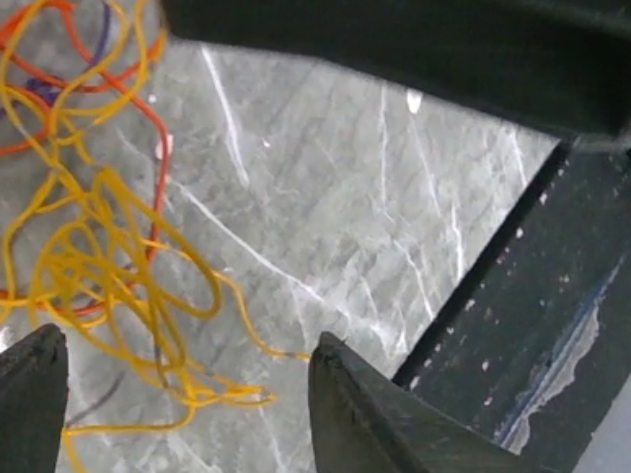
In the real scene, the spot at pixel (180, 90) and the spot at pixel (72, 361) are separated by 92 millimeters, point to point.
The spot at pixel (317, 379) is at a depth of 136 millimeters.
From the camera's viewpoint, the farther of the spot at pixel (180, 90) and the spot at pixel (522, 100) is the spot at pixel (180, 90).
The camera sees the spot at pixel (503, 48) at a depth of 118 millimeters.
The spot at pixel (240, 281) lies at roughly 243 millimeters from the camera.
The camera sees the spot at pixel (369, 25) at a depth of 119 millimeters.
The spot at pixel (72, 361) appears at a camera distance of 210 millimeters.
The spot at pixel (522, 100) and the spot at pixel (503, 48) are 9 millimeters apart.
